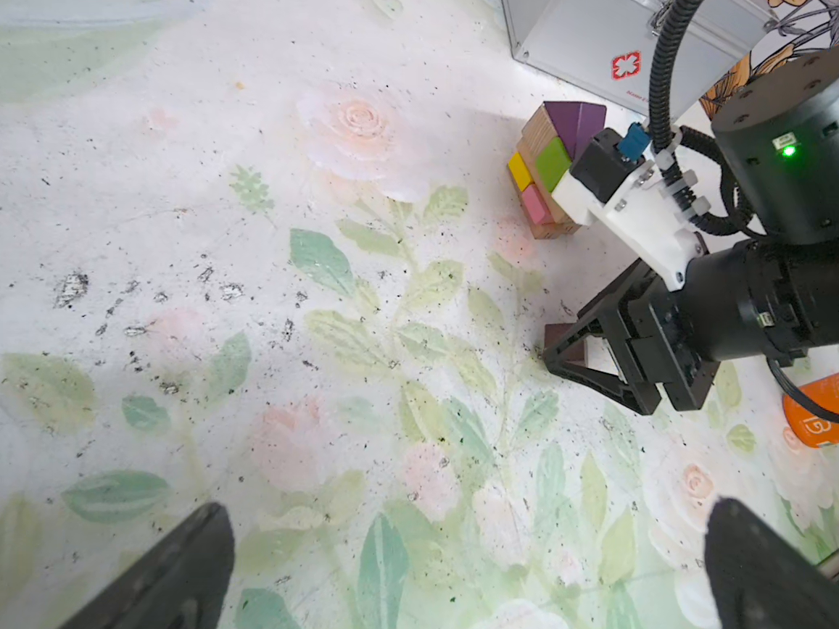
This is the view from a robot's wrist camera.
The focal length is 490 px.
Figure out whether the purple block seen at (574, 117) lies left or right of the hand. right
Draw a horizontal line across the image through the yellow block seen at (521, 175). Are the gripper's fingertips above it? no
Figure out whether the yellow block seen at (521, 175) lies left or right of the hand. right
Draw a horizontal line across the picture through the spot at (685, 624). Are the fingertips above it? yes
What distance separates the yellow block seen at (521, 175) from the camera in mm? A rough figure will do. roughly 413 mm
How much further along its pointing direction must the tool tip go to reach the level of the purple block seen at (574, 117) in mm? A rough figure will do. roughly 304 mm
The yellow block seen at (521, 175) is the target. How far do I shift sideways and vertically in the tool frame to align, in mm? 46 mm right, then 42 mm down
